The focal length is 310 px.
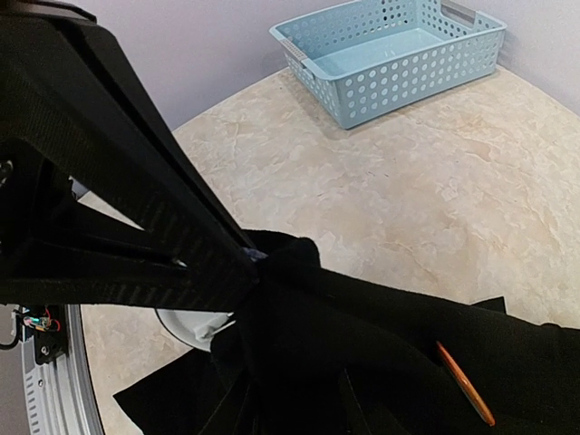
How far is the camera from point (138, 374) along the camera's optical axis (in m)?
0.256

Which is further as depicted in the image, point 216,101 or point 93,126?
point 216,101

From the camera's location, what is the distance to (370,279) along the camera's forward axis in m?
0.257

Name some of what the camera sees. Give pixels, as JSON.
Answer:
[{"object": "light-blue basket", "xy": [390, 55]}]

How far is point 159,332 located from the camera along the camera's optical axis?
0.911 ft

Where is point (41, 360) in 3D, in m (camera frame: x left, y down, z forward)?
(0.318, 0.181, 0.272)

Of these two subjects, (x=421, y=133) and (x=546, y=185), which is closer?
(x=546, y=185)

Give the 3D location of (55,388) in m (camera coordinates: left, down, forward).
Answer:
(0.291, 0.210, 0.261)

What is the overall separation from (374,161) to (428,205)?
3.11 inches

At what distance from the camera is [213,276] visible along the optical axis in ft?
0.220

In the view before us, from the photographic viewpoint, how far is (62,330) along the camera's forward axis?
295 mm

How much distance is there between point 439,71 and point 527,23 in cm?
18.1

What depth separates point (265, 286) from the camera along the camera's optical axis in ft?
0.258

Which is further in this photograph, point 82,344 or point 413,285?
point 82,344

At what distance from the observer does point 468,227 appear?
0.256 meters

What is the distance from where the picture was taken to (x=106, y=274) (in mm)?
61

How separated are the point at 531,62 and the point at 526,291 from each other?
1.158ft

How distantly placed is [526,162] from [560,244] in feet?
0.340
